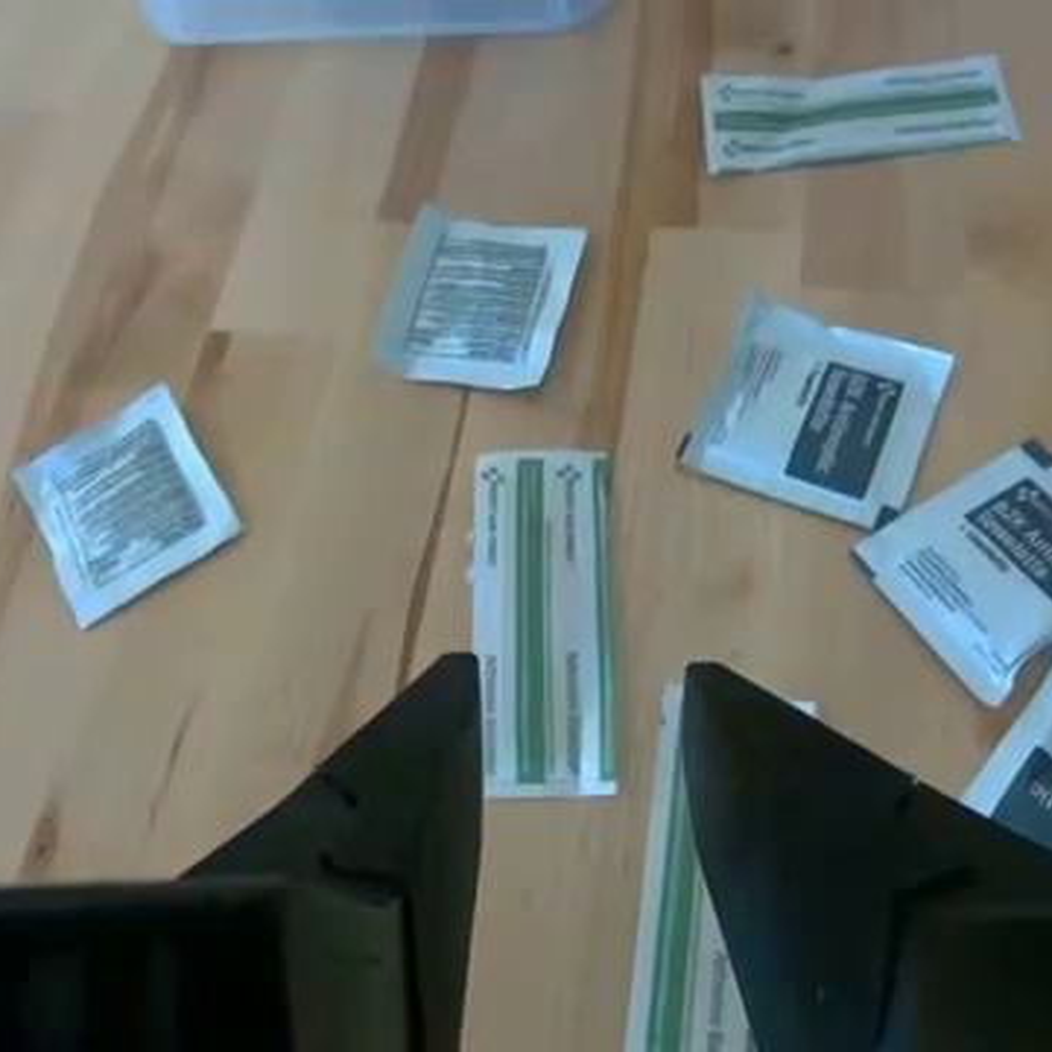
The narrow green-and-white strip @ (547, 618): how wide? No need to be exact.
3 cm
Camera distance of the narrow green-and-white strip @ (547, 618)? No need to be exact.
23 cm
